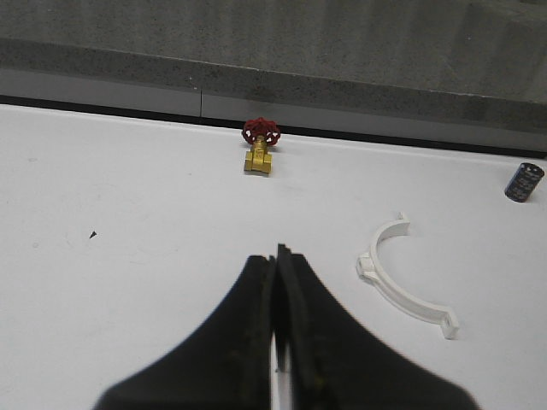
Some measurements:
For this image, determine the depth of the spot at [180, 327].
14.1 inches
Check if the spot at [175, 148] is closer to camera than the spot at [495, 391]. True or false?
false
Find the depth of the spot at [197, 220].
18.1 inches
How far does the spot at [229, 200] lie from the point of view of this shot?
19.5 inches
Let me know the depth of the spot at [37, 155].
20.1 inches
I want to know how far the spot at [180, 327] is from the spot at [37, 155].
11.8 inches
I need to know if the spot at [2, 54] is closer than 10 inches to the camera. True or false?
false
